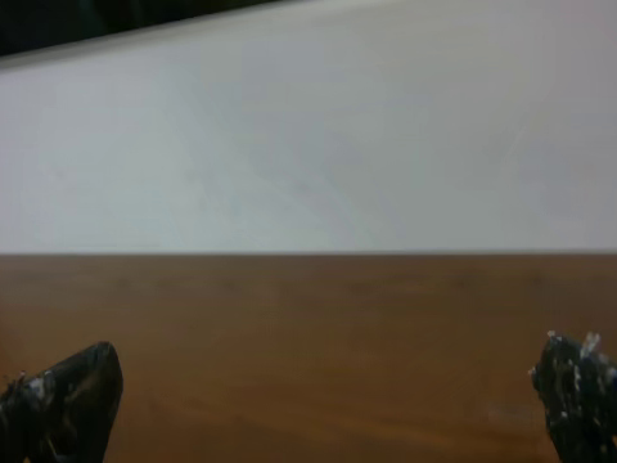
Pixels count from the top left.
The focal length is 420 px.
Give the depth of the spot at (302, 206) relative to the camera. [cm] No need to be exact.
66 cm
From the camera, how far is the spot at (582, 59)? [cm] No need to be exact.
49 cm
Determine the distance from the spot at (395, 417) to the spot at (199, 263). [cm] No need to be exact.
46 cm
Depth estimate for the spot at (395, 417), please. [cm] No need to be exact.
36 cm
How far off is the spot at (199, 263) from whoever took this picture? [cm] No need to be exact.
72 cm
